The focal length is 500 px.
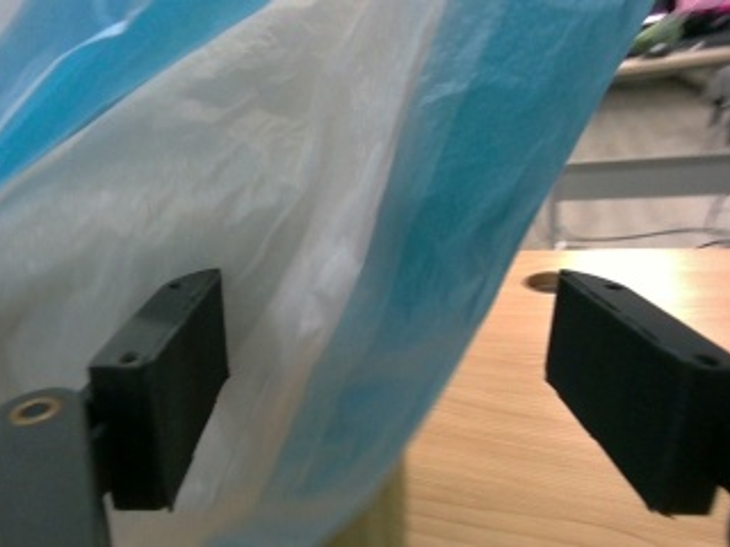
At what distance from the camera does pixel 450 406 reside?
13.43 inches

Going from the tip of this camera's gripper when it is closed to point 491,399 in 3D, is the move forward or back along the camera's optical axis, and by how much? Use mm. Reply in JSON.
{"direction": "forward", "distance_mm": 229}

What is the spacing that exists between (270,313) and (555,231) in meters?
1.922

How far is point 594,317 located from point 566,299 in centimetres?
1.0

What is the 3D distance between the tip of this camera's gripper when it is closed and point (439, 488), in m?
0.205

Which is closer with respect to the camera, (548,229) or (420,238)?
(420,238)

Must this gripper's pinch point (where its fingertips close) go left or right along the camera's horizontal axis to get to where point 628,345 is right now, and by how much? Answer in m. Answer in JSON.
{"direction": "right", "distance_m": 0.039}

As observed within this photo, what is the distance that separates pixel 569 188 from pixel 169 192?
1901 millimetres

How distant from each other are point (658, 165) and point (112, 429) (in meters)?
1.962

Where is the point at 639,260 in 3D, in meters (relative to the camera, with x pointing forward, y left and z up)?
(0.504, -0.273, 0.012)

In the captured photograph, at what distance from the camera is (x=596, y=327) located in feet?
0.298

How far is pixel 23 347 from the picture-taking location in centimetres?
10.9

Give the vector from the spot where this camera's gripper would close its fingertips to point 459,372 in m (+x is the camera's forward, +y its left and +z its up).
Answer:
(0.263, -0.067, -0.068)

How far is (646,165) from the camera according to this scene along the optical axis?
1710 millimetres

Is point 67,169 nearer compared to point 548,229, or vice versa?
point 67,169

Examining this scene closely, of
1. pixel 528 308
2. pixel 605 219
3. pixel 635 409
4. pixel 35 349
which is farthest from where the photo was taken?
pixel 605 219

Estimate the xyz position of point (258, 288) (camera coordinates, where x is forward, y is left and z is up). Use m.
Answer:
(0.101, 0.022, -0.003)

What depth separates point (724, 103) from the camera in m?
3.549

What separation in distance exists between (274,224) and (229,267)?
1.3 cm

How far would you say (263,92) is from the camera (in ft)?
0.310

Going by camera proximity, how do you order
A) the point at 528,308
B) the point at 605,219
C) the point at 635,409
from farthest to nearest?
the point at 605,219
the point at 528,308
the point at 635,409

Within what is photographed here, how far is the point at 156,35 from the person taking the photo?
10.1 centimetres

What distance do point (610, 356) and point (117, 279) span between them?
0.095 meters

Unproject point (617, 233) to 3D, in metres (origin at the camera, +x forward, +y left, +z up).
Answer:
(2.083, -1.036, 0.164)

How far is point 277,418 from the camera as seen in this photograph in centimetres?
11.0

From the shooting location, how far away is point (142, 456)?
6.5 centimetres

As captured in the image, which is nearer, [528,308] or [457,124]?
[457,124]
